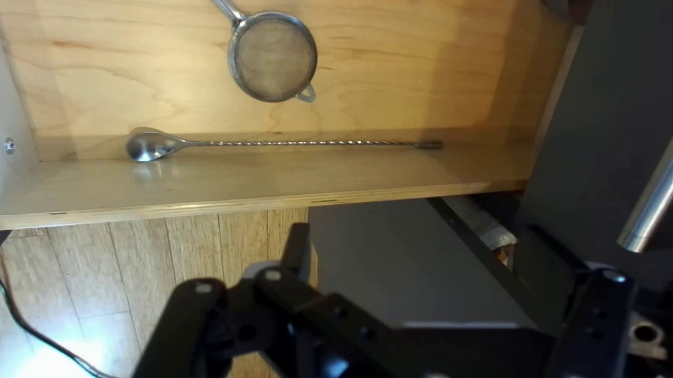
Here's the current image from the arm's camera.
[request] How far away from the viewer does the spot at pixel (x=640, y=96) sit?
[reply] About 24.1 centimeters.
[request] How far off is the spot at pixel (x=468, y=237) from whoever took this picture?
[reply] The camera is 35.5 centimeters from the spot at pixel (x=468, y=237).
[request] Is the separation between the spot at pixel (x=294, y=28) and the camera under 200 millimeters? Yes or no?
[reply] No
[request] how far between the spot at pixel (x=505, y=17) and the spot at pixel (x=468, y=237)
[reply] It comes to 21.9 centimeters.
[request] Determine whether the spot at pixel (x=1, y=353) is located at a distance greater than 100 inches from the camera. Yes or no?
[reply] No
